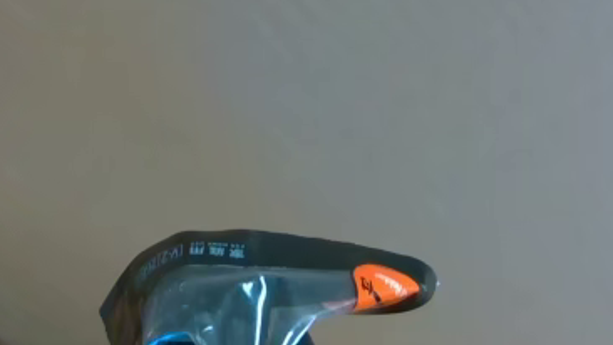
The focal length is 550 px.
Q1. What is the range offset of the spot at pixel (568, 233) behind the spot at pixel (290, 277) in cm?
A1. approx. 14.4 cm

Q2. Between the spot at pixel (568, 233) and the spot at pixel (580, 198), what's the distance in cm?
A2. approx. 1.7 cm

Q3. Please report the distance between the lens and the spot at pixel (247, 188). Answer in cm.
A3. approx. 21.4 cm

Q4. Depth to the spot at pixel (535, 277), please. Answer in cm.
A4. approx. 24.4 cm

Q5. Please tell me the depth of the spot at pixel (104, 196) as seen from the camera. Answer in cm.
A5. approx. 21.3 cm

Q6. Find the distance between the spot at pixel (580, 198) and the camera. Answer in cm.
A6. approx. 22.3 cm

